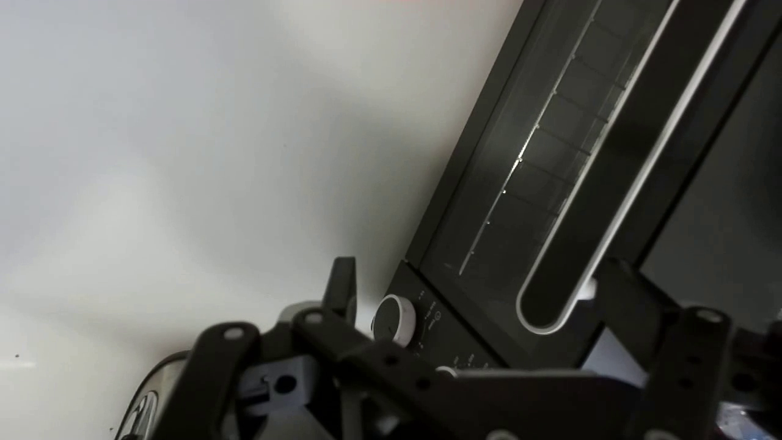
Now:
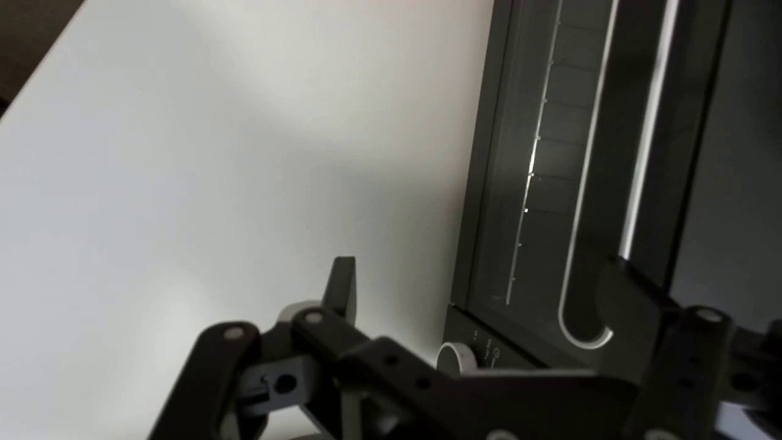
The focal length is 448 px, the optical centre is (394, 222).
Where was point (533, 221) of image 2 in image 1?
[506, 204]
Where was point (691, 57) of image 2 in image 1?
[711, 96]
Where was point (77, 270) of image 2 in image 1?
[26, 124]
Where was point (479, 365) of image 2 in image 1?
[417, 323]
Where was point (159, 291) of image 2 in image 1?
[113, 171]
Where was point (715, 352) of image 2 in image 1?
on the gripper
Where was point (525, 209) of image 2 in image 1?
[504, 190]
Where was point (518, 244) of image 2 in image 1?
[486, 222]
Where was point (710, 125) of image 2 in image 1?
[704, 164]
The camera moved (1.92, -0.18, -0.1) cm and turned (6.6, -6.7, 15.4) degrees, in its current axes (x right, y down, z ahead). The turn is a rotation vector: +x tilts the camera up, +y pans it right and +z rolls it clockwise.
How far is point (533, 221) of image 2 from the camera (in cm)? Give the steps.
Same point in image 1: (506, 204)
Lens distortion: small
With the camera's turn undone = (506, 204) rotated by (-6.6, 6.7, -15.4) degrees = (561, 218)
Parallax in x = 561 - 533 = 28 px
Pixels from centre = 561 - 394 = 167 px
Depth = (focal length * move right - pixels from centre * move ahead) / parallax = (448 * 1.92 - 167 * (-0.1)) / 28 = (860.16 - (-16.7)) / 28 = 876.86 / 28 = 31.3 cm
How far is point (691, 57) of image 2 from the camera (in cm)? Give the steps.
Same point in image 1: (711, 96)
Lens distortion: small
With the camera's turn undone = (711, 96) rotated by (-6.6, 6.7, -15.4) degrees = (740, 51)
Parallax in x = 740 - 691 = 49 px
Pixels from centre = 740 - 394 = 346 px
Depth = (focal length * move right - pixels from centre * move ahead) / parallax = (448 * 1.92 - 346 * (-0.1)) / 49 = (860.16 - (-34.6)) / 49 = 894.76 / 49 = 18.3 cm
